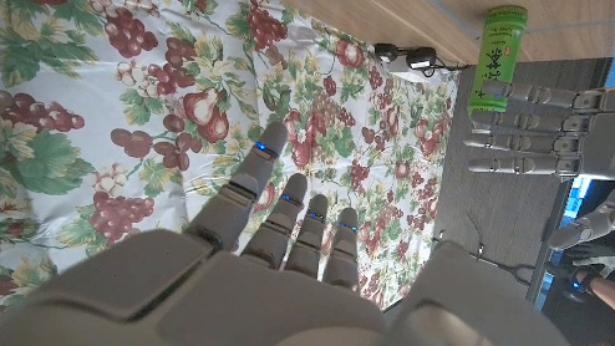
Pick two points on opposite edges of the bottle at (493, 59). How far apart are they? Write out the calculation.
Physical span ≈ 5.7 cm
Edges: (480, 57), (514, 64)
Apparent span = √((514 - 480)² + (64 - 57)²) = 35 px
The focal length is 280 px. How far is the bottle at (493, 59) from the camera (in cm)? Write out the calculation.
Depth = focal length × physical span / apparent span = 280 × 5.7 / 35 = 45.6 cm
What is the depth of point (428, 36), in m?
0.625
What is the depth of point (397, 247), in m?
1.037
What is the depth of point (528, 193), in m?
1.920
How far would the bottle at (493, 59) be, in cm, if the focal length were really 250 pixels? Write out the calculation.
Depth = focal length × physical span / apparent span = 250 × 5.7 / 35 = 40.7 cm
